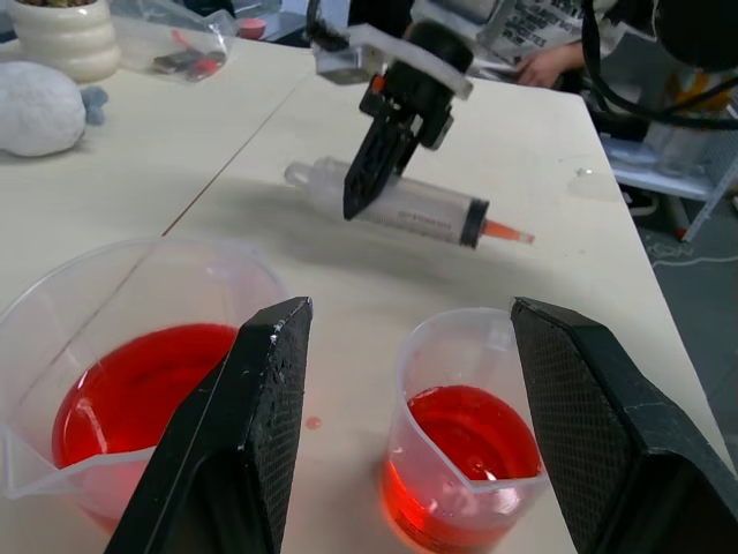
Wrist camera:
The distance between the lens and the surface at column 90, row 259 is 17.7 centimetres.
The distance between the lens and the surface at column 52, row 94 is 37.8 centimetres.
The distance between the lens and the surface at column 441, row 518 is 17.2 centimetres.
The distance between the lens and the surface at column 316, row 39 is 26.4 centimetres.
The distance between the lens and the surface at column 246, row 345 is 7.3 centimetres.
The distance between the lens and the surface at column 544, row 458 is 8.4 centimetres.
